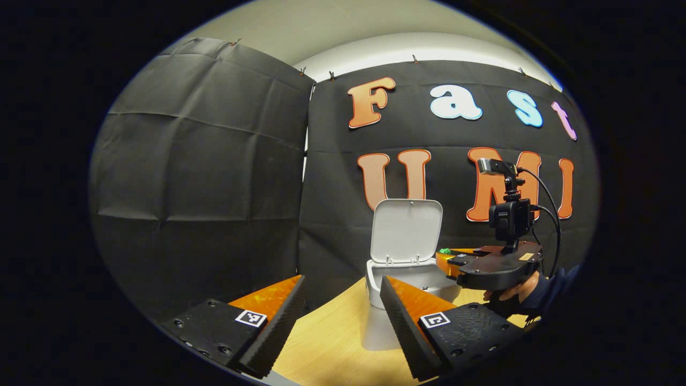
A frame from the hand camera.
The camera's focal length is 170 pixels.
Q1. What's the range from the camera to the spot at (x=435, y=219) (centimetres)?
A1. Around 44.7 cm

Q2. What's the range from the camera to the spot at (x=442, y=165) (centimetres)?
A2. Around 60.2 cm

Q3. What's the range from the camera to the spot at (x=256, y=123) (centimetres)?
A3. Around 62.8 cm

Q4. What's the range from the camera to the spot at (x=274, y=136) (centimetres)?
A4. Around 72.3 cm

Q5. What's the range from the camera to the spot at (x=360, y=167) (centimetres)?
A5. Around 81.4 cm

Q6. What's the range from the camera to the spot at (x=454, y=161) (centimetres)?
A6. Around 57.2 cm

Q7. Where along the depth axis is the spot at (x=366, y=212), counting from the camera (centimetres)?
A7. Around 81.3 cm

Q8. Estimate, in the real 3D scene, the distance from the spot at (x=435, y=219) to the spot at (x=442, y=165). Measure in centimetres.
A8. Around 29.9 cm

